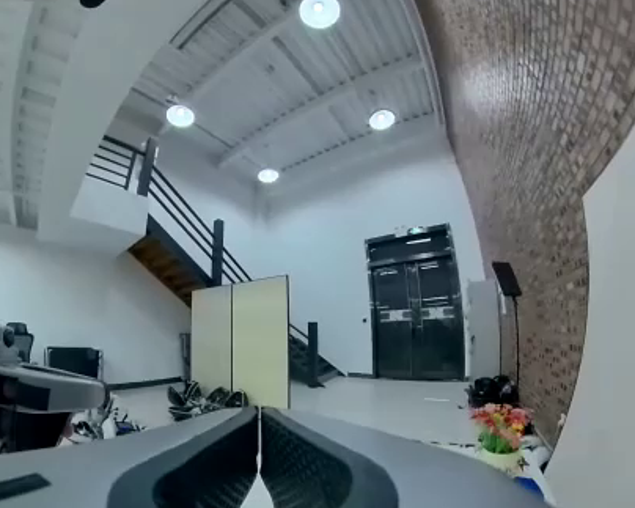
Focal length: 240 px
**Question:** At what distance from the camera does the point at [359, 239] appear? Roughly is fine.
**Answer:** 600 cm

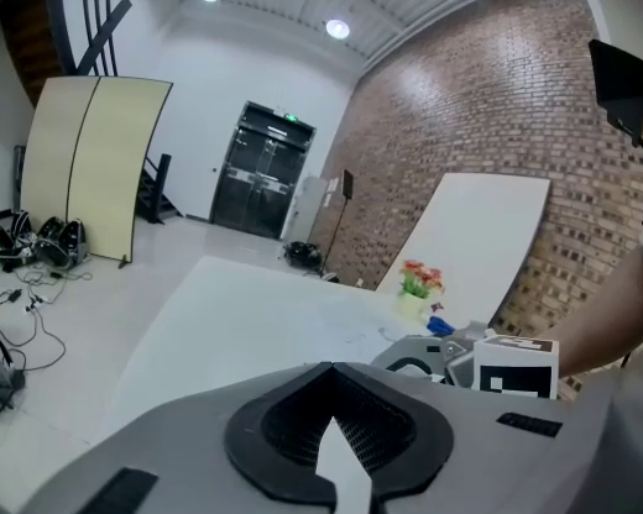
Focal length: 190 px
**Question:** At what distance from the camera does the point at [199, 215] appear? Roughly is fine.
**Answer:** 432 cm

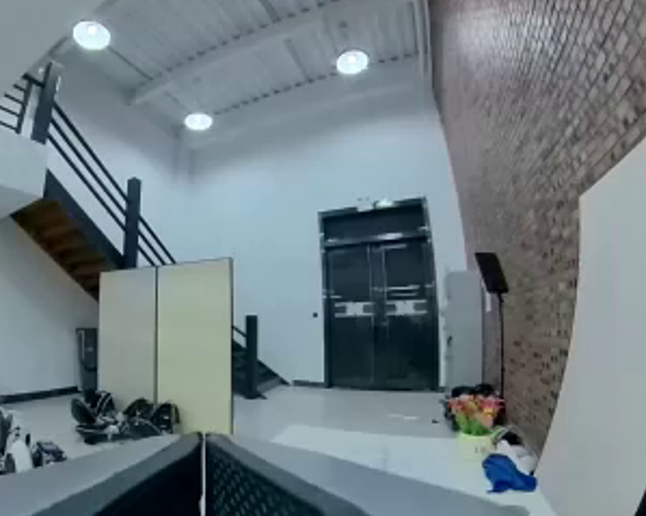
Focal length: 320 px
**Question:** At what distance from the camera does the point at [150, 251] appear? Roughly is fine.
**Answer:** 453 cm

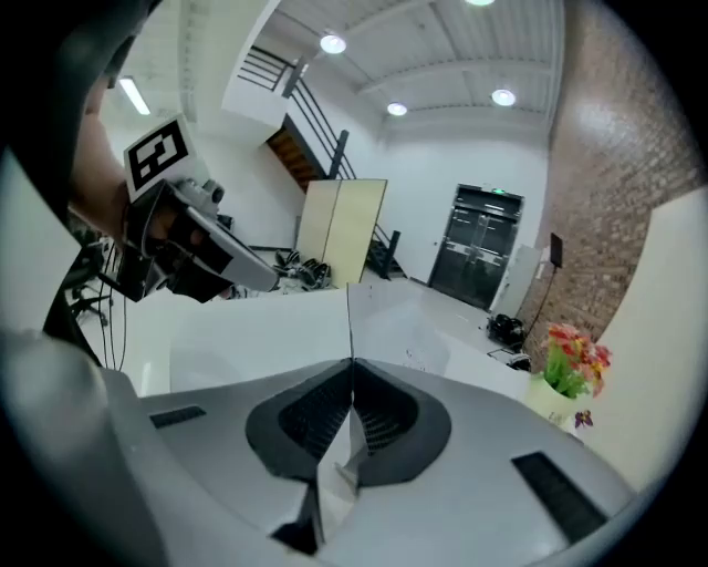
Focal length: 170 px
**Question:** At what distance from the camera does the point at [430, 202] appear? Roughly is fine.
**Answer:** 465 cm

